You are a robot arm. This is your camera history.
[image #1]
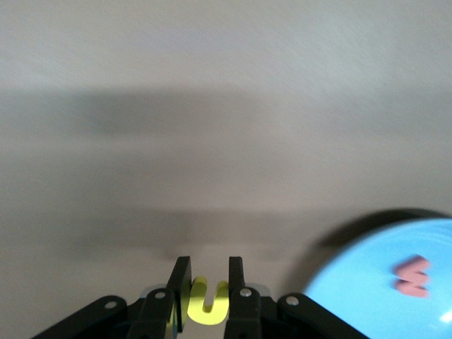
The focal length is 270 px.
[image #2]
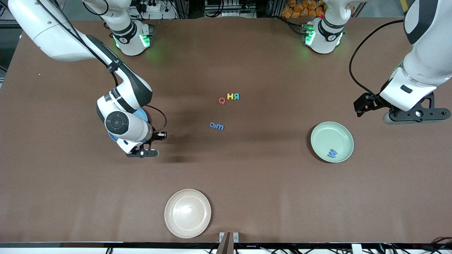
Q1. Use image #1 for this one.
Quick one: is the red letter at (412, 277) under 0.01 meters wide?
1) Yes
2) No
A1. 2

